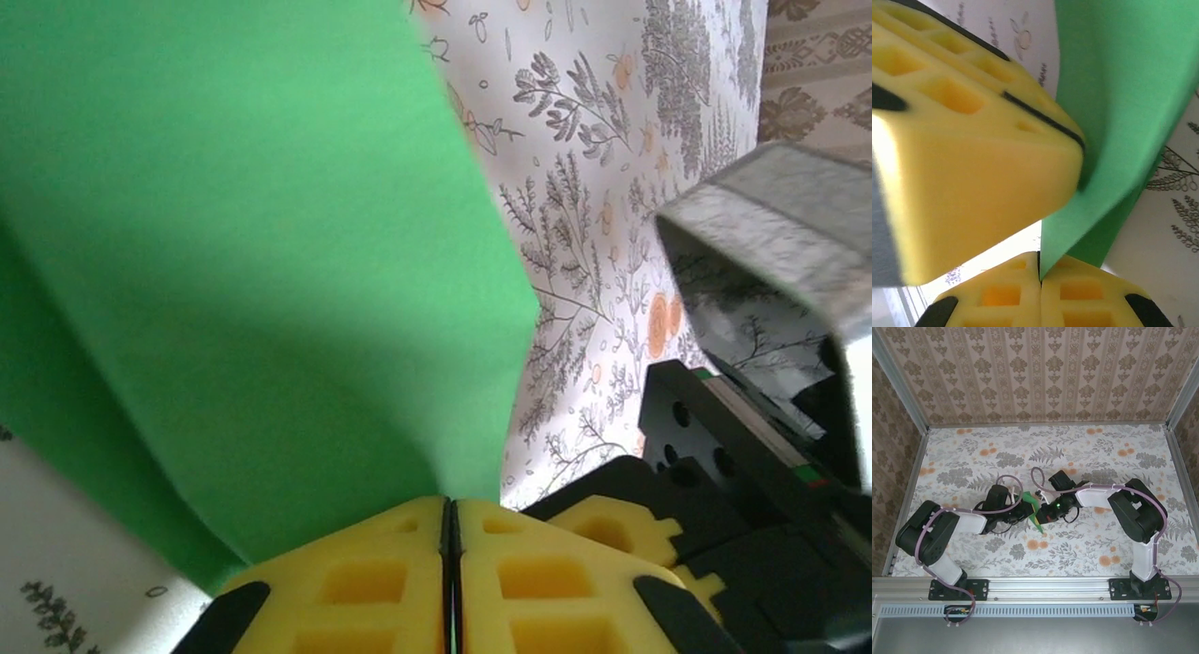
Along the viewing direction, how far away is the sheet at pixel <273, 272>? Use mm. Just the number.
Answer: 84
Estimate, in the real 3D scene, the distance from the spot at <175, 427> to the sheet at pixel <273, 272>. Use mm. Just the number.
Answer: 28
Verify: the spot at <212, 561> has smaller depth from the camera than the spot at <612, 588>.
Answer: no
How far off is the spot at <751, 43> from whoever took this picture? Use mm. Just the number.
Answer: 490
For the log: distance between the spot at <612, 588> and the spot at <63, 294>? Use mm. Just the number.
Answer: 77
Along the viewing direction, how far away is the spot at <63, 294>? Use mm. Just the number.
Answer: 67
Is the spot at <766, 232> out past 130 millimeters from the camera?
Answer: no
